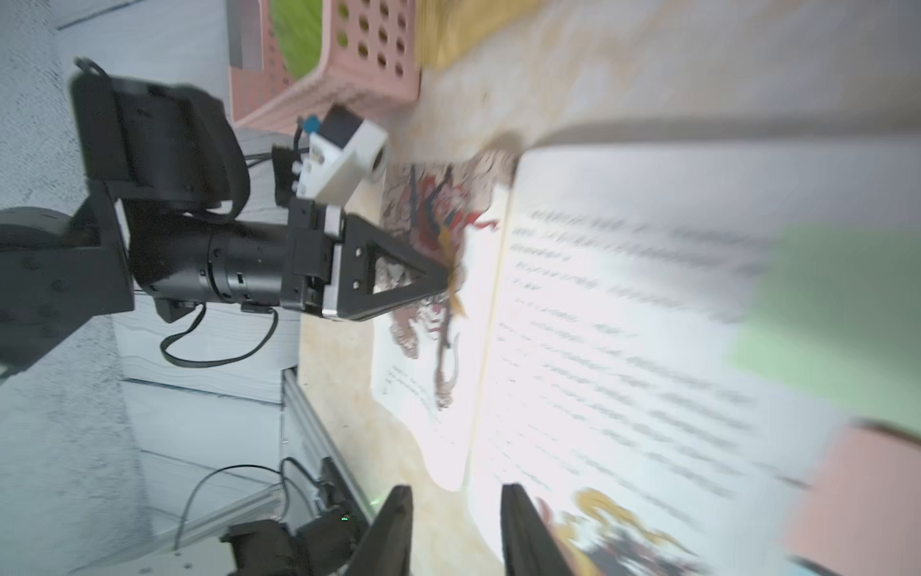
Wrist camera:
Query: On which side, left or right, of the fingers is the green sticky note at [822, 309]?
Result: right
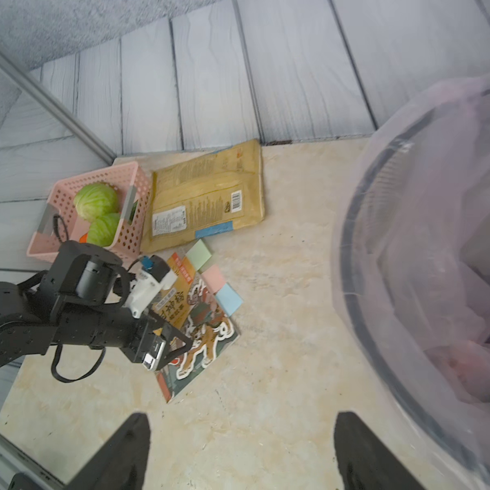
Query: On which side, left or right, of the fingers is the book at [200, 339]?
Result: left
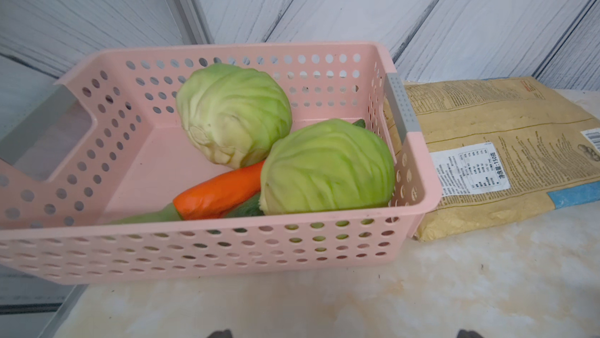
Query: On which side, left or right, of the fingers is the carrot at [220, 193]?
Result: left
